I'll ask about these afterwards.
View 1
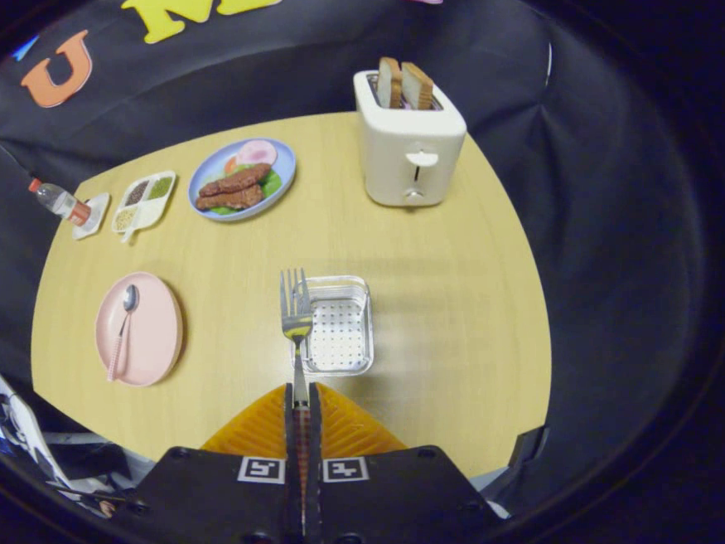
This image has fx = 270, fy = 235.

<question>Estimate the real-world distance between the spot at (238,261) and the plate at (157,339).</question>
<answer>About 19.7 centimeters apart.</answer>
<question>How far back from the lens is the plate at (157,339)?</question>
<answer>I'd estimate 30.7 centimeters.</answer>
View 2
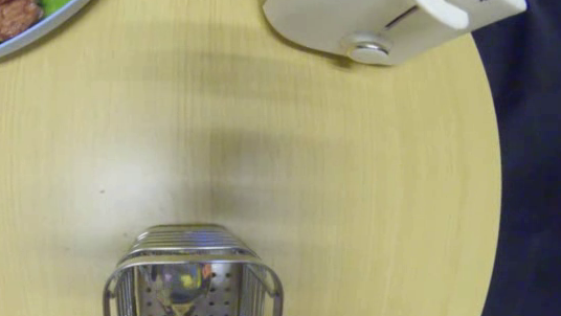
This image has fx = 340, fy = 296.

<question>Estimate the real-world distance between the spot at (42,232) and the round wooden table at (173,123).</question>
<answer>It's about 12.9 centimeters.</answer>
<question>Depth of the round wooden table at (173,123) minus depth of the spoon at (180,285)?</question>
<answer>3.0 centimeters.</answer>
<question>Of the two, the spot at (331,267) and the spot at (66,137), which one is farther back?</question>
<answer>The spot at (331,267) is the farther one.</answer>
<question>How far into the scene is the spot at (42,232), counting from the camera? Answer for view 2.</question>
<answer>Looks like 18.8 centimeters.</answer>
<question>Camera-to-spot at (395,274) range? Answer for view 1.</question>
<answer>Approximately 35.8 centimeters.</answer>
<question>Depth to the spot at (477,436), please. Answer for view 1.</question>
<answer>It's about 26.7 centimeters away.</answer>
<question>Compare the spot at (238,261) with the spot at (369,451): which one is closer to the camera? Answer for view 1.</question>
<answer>Looks like the spot at (369,451).</answer>
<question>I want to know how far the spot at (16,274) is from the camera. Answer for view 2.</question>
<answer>Approximately 17.5 centimeters.</answer>
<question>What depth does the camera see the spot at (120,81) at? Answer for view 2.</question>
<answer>That's 21.8 centimeters.</answer>
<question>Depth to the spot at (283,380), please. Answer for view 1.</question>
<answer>It's roughly 30.6 centimeters from the lens.</answer>
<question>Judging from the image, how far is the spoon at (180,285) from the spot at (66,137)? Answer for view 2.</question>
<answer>About 14.3 centimeters.</answer>
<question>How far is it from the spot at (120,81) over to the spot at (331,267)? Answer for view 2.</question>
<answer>It's about 22.0 centimeters.</answer>
